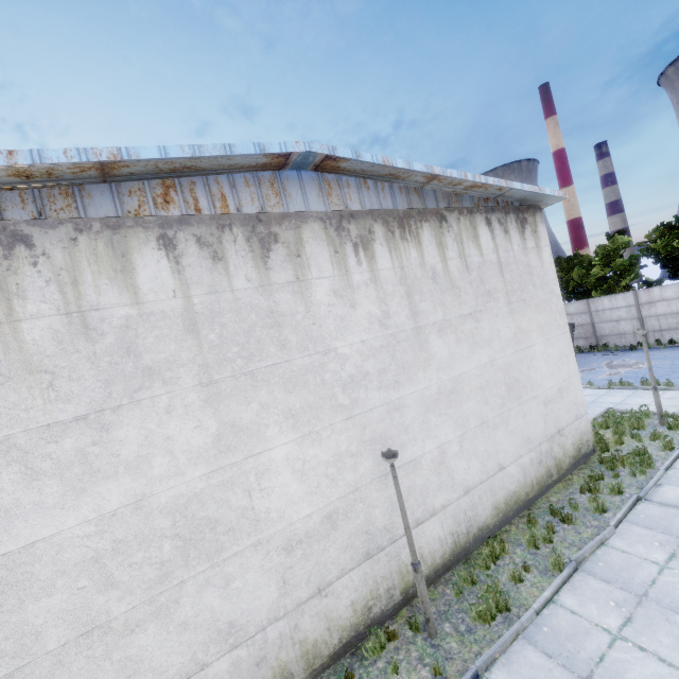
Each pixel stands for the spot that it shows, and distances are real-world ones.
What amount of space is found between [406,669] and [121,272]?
7.69 metres

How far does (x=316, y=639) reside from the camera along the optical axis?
5.81 metres

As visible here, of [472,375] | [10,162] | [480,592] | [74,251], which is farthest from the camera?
[472,375]

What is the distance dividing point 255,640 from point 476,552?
16.6 ft

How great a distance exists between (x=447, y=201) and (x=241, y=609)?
9352mm

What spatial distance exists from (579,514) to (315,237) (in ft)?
29.3

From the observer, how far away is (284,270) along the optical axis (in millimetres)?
6207

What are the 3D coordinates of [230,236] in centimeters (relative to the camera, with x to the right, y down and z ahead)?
(-185, -176, 579)

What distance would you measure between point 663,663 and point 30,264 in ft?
33.6

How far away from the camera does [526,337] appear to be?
957 centimetres

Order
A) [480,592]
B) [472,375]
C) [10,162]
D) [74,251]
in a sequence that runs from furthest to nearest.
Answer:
[472,375] > [480,592] > [74,251] > [10,162]

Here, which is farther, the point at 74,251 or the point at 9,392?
the point at 74,251

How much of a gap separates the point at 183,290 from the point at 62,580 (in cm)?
411

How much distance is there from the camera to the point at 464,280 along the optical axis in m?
8.54

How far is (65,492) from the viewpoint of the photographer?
4.40m

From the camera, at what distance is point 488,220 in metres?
9.27

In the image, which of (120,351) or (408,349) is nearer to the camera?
(120,351)

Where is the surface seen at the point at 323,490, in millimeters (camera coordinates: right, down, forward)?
(-297, 2733, 6137)

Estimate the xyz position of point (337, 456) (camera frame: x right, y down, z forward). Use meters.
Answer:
(-0.03, 2.19, 6.35)

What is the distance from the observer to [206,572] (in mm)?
5098

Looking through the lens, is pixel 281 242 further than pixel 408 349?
No

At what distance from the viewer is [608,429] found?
39.7 feet

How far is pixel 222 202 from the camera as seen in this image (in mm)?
5773
